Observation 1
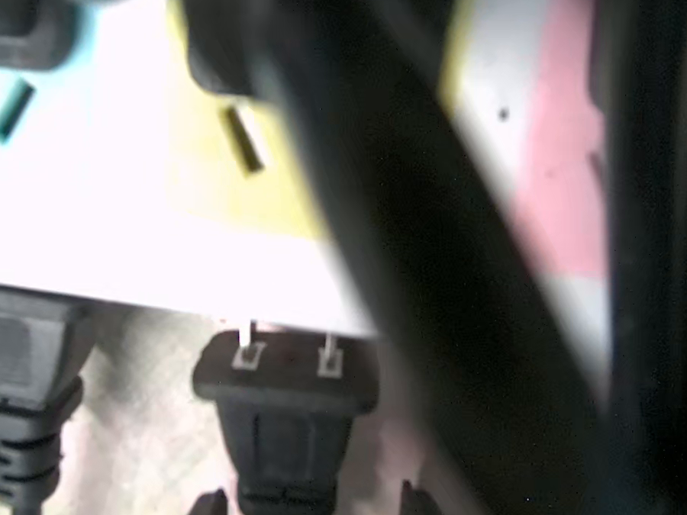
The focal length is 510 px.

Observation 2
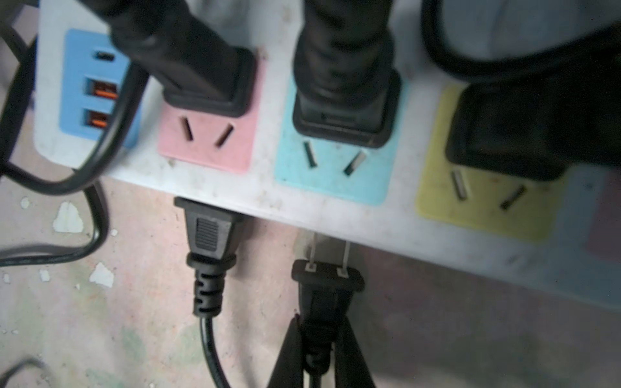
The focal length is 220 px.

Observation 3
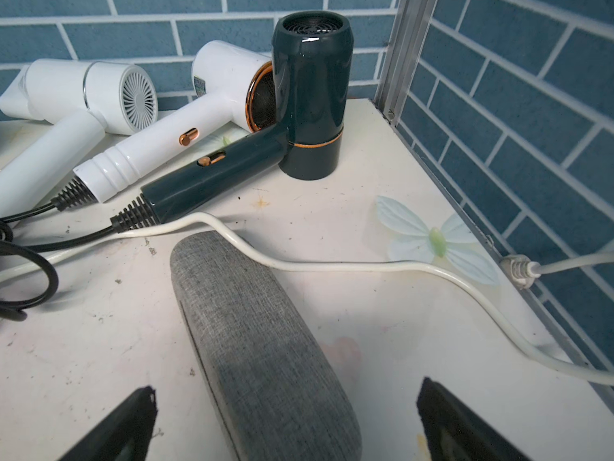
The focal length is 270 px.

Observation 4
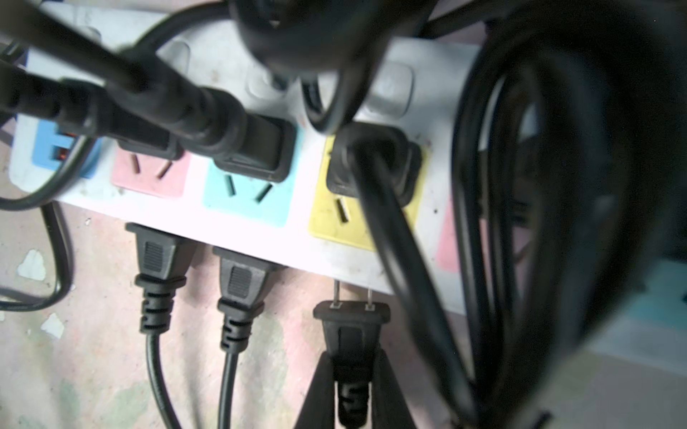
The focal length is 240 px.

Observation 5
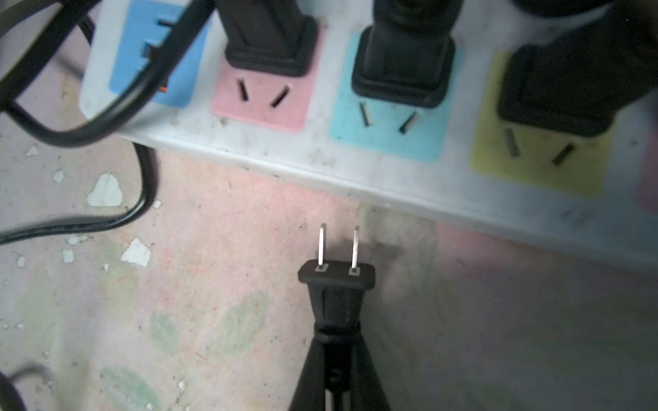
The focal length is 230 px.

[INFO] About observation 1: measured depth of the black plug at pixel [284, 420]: 3.1 inches
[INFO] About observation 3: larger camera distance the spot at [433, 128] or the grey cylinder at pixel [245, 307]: the spot at [433, 128]
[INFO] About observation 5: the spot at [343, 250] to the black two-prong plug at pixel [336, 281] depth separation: 0.9 inches
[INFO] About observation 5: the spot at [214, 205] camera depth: 4.4 inches
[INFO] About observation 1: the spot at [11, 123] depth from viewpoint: 2.4 inches
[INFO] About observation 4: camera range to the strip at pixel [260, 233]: 3.5 inches
